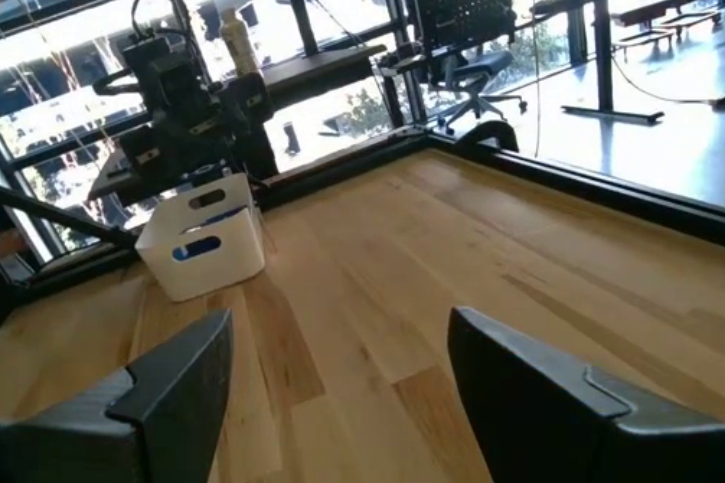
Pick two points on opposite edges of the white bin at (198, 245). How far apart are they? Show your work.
Actual size: about 13.8 cm
Opposite edges: (143, 260), (258, 220)
Size in pixels = sqrt((258 - 143)^2 + (260 - 220)^2) = 122 px
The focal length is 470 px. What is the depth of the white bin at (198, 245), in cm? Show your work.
Distance = focal length * actual size / size in pixels = 470 * 13.8 / 122 = 53.2 cm
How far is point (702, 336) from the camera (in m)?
0.288
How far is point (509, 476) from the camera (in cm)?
8.1
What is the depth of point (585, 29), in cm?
403.6
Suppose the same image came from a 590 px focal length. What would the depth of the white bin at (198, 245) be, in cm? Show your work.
Distance = focal length * actual size / size in pixels = 590 * 13.8 / 122 = 66.7 cm
